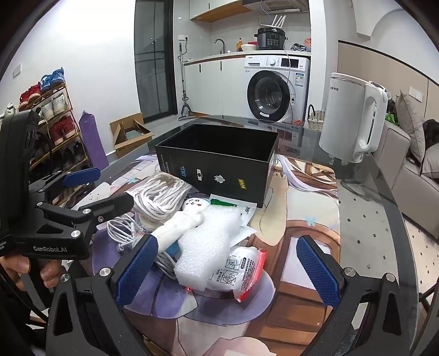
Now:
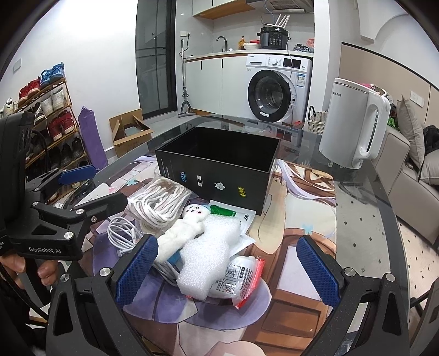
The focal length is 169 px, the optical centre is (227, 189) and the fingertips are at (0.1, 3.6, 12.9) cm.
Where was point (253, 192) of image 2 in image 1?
[253, 184]
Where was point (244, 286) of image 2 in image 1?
[246, 277]
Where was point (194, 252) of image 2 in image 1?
[193, 240]
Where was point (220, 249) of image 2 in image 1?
[219, 237]
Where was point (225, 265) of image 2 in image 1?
[225, 254]
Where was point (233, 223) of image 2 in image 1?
[233, 212]
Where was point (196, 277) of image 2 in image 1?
[194, 265]
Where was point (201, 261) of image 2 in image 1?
[200, 249]
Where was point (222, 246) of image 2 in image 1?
[221, 234]
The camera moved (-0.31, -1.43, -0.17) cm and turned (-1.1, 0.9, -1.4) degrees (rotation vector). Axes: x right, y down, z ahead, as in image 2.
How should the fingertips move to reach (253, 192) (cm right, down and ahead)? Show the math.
Match in image 1: (253, 184)
Lens distortion: small
With the camera's turn undone = (253, 184) rotated by (1.1, -0.9, 1.4) degrees = (250, 181)
Shift in y = 181 - 192 = -11 px
Pixels from centre = 181 - 189 = -8 px
Depth = (focal length · move down - pixels from centre · move ahead) / shift = (169 · (-1.43) - (-8) · (-0.17)) / (-11) = (-241.67 - 1.36) / (-11) = -243.03 / (-11) = 22.1 cm
Right of the camera = (x - centre x) · depth / focal length = (253 - 227) · 22.1 / 169 = 3.4 cm
Down from the camera = (y - centre y) · depth / focal length = (192 - 189) · 22.1 / 169 = 0.4 cm
Offset = (right, down, depth) - fingertips = (3.4, 0.4, 22.1) - (0.1, 3.6, 12.9) = (3.3, -3.2, 9.2) cm
Between the fingers? no
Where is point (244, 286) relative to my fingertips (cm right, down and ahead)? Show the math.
Match in image 1: (246, 277)
Lens distortion: too large to triangulate
Estimated depth ≈ 13.9 cm
Right of the camera ≈ 1.6 cm
Down from the camera ≈ 9.0 cm
Offset = (right, down, depth) - fingertips = (1.6, 9.0, 13.9) - (0.1, 3.6, 12.9) = (1.5, 5.4, 1.0) cm
Between the fingers? no
